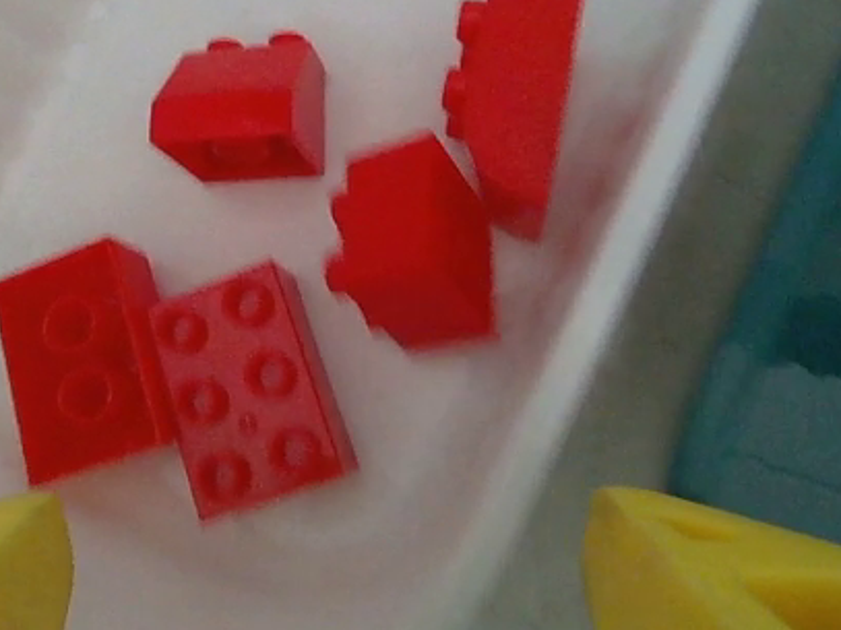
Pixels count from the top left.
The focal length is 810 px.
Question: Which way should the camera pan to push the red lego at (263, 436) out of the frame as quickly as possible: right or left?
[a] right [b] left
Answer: a

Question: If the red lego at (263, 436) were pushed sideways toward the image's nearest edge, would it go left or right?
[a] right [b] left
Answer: b

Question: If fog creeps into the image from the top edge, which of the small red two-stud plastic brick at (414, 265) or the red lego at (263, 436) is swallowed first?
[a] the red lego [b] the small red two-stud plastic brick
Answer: b

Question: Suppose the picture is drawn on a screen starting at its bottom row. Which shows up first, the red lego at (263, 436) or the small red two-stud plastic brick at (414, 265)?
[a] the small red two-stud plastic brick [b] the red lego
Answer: b

